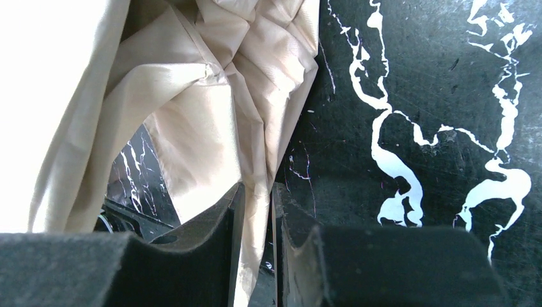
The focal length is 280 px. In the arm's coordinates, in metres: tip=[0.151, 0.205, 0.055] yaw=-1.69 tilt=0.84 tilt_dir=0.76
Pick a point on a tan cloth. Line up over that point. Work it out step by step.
Tan cloth: at (208, 73)
Spot straight below the gripper: (302, 164)
Gap right in the picture: about -0.011 m
Gap up in the picture: about 0.060 m
Picture right, in the arm's axes = (cos(yaw), sin(yaw)) = (cos(-1.69), sin(-1.69)) = (-0.119, -0.993)
Picture up, in the arm's axes = (-sin(yaw), cos(yaw)) = (0.993, -0.119)
Move = gap right * picture right + gap up * picture up = -0.011 * (-0.119, -0.993) + 0.060 * (0.993, -0.119) = (0.061, 0.004) m
Target = tip + move = (0.151, 0.205) + (0.061, 0.004) = (0.212, 0.209) m
Length of the move = sqrt(0.061^2 + 0.004^2) = 0.061 m
Already lined up (within 0.02 m)? 0.061 >= 0.02, so no
